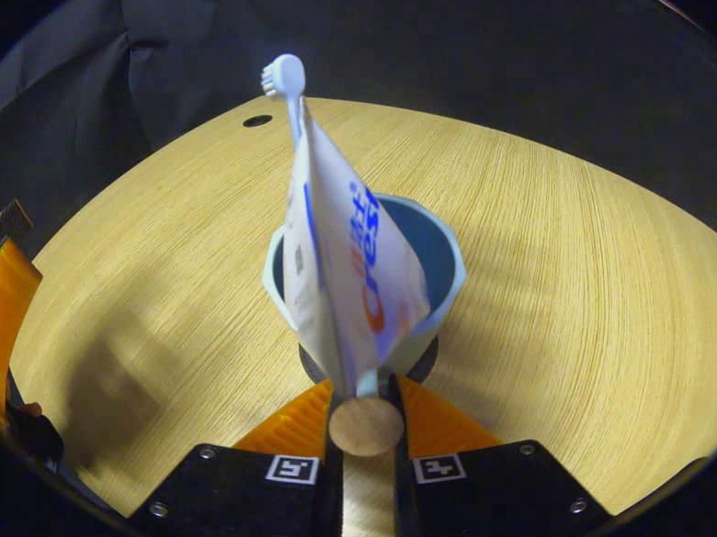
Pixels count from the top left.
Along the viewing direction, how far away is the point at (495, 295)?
226 mm

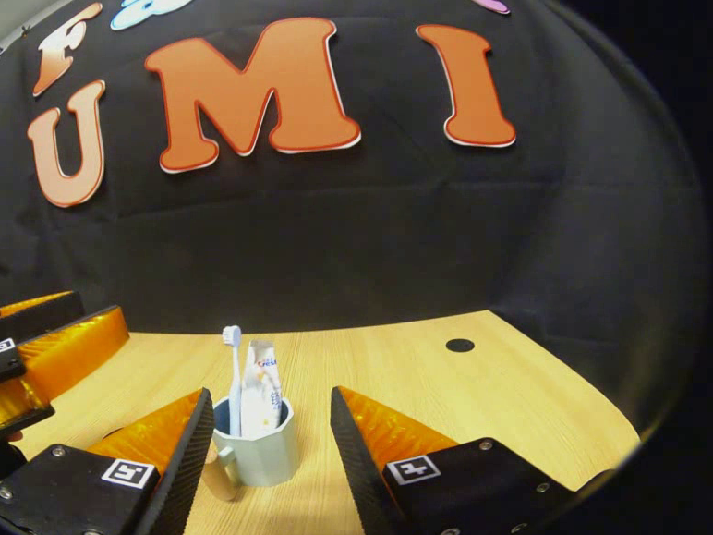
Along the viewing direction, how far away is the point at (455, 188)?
521 mm

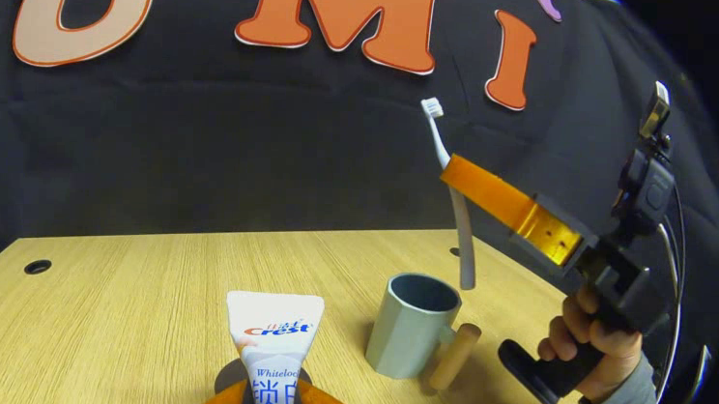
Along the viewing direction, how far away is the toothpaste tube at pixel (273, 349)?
116 mm

